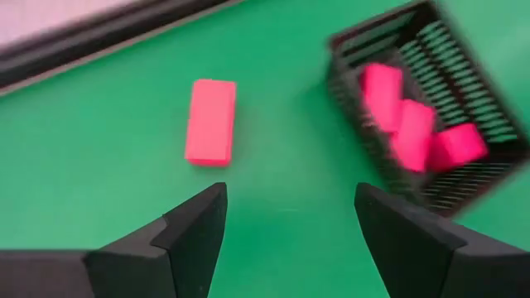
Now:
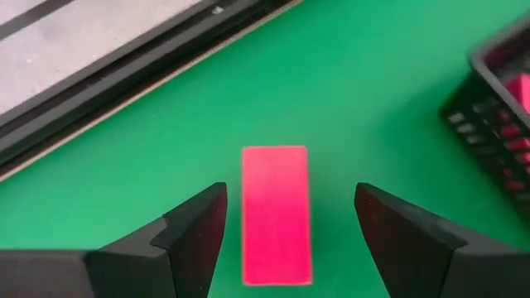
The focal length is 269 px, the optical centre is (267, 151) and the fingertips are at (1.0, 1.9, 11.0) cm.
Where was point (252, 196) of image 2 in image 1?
[195, 109]
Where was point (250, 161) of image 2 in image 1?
[197, 88]
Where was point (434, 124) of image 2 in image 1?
[318, 87]
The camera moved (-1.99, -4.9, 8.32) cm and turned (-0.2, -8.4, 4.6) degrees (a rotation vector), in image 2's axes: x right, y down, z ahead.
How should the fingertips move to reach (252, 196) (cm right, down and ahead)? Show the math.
Same point in image 1: (195, 109)
Lens distortion: small
Corrected for the turn = (195, 109) rotated by (0.2, 8.4, -4.6) degrees = (233, 113)
Disparity in y = 113 − 196 = -83 px
Pixels from centre = 113 − 151 = -38 px
Depth = (focal length × move down − pixels from centre × move ahead) ÷ disparity = (269 × (-4.9) − (-38) × 8.32) ÷ (-83) = (-1318.1 − (-316.16)) ÷ (-83) = -1001.94 ÷ (-83) = 12.1 cm
Right of the camera = (x − centre x) × depth ÷ focal length = (252 − 267) × 12.1 ÷ 269 = -0.7 cm
Down from the camera = (y − centre y) × depth ÷ focal length = (196 − 151) × 12.1 ÷ 269 = 2.0 cm
From the fingertips = (right, down, depth) − fingertips = (-0.7, 2.0, 12.1) − (1.0, 1.9, 11.0) = (-1.7, 0.1, 1.1) cm
Between the fingers? maybe
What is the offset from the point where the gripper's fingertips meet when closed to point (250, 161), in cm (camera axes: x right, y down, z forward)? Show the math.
Same point in image 1: (197, 88)
Lens distortion: small
Corrected for the turn = (197, 88) rotated by (0.2, 8.4, -4.6) degrees = (233, 93)
Disparity in y = 93 − 161 = -68 px
Pixels from centre = 93 − 151 = -58 px
Depth = (focal length × move down − pixels from centre × move ahead) ÷ disparity = (269 × (-4.9) − (-58) × 8.32) ÷ (-68) = (-1318.1 − (-482.56)) ÷ (-68) = -835.54 ÷ (-68) = 12.3 cm
Right of the camera = (x − centre x) × depth ÷ focal length = (250 − 267) × 12.3 ÷ 269 = -0.8 cm
Down from the camera = (y − centre y) × depth ÷ focal length = (161 − 151) × 12.3 ÷ 269 = 0.5 cm
From the fingertips = (right, down, depth) − fingertips = (-0.8, 0.5, 12.3) − (1.0, 1.9, 11.0) = (-1.8, -1.4, 1.3) cm
Between the fingers? no
